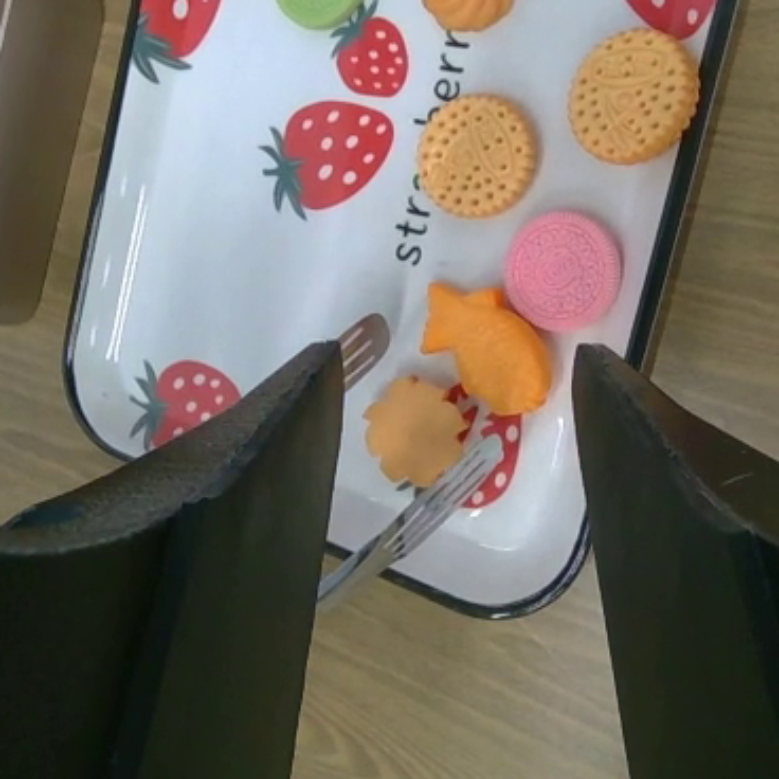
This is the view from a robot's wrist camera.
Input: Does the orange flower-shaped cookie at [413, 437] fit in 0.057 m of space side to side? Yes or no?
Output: yes
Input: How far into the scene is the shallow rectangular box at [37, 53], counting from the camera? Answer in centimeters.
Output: 38 cm
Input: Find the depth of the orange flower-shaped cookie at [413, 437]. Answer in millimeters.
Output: 320 mm
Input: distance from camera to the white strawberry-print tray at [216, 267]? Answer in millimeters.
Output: 375 mm
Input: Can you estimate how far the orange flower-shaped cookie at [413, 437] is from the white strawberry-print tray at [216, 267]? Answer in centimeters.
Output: 13 cm
